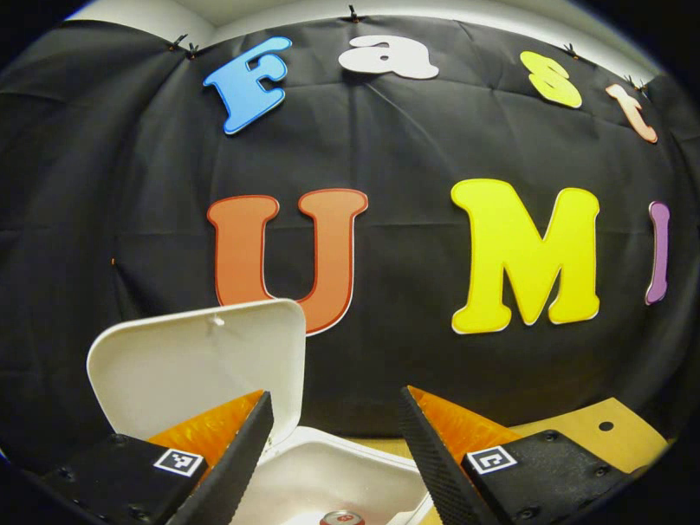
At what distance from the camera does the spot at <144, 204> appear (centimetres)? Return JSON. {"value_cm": 45.4}
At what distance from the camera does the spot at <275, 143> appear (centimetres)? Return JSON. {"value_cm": 48.1}
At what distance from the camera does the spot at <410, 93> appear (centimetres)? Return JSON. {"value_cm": 46.1}
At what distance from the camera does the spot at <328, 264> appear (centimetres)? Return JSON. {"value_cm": 45.0}
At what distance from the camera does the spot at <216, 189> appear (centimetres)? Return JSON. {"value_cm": 47.5}
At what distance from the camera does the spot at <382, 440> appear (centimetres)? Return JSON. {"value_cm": 48.9}
